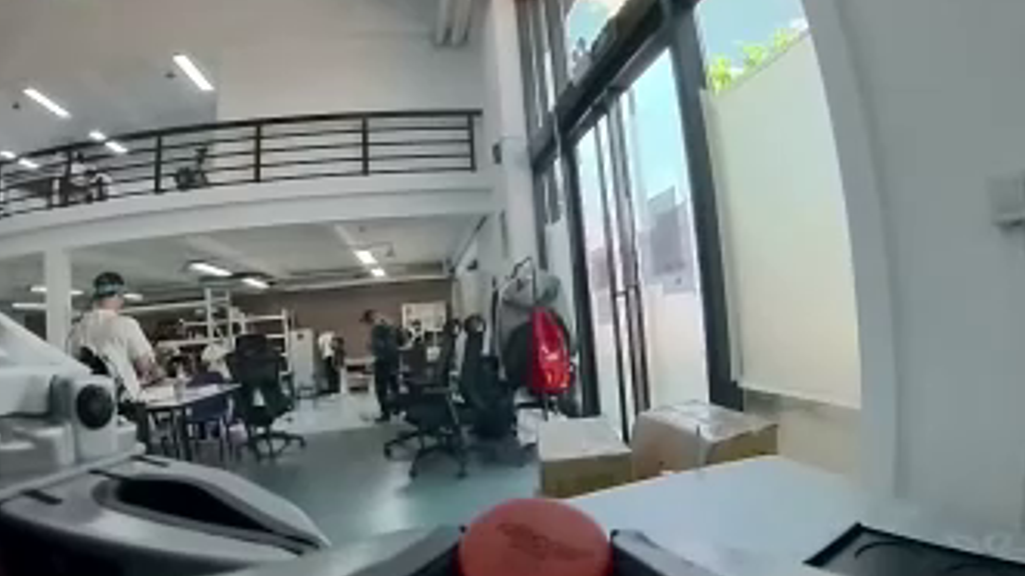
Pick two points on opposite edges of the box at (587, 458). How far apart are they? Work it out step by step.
Actual size ≈ 27.7 cm
Edge pixels: (540, 458), (630, 458)
Apparent size = 630 − 540 = 90 px
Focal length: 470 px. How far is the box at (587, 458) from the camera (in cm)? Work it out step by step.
Depth = focal length × actual size / apparent size = 470 × 27.7 / 90 = 144.7 cm
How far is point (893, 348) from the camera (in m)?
0.86
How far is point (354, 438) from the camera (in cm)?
455.9
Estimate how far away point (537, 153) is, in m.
4.23
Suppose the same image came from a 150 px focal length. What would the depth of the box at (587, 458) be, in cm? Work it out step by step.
Depth = focal length × actual size / apparent size = 150 × 27.7 / 90 = 46.2 cm
